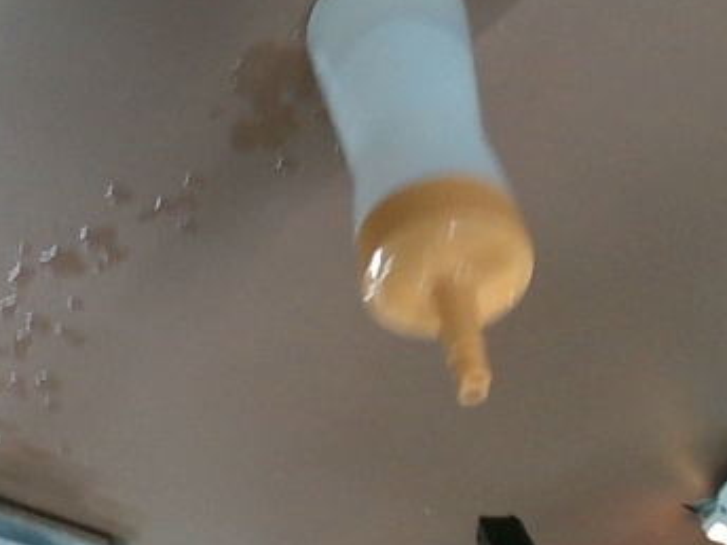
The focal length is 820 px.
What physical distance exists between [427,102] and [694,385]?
0.398 metres

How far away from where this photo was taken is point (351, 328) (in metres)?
0.515

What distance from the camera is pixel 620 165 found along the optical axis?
1.448 ft

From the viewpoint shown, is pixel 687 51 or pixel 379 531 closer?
pixel 687 51

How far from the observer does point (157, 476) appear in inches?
24.24

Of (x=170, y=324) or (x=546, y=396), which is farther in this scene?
(x=546, y=396)

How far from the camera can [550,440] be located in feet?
2.066

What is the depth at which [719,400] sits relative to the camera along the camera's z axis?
24.08 inches

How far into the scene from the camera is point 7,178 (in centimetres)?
40.4

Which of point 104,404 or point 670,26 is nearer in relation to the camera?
point 670,26

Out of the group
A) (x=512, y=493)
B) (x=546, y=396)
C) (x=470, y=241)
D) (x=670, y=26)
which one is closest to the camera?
(x=470, y=241)

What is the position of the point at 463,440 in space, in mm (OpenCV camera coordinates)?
(73, 123, 619)

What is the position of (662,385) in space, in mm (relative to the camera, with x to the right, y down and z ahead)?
(207, 78, 592)

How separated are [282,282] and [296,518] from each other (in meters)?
0.284

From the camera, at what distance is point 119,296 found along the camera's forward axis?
474 millimetres

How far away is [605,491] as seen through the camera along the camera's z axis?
69.3cm

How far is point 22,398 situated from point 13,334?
0.066 meters

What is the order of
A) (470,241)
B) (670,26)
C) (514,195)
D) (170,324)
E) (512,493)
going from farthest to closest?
(512,493) > (170,324) > (514,195) > (670,26) > (470,241)

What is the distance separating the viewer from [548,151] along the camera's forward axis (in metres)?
0.429

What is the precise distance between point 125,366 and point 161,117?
19.9 cm

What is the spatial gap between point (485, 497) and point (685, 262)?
277mm

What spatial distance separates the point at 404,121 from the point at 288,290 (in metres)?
0.222

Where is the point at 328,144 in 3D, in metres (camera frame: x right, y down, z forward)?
(-0.018, -0.065, 0.411)
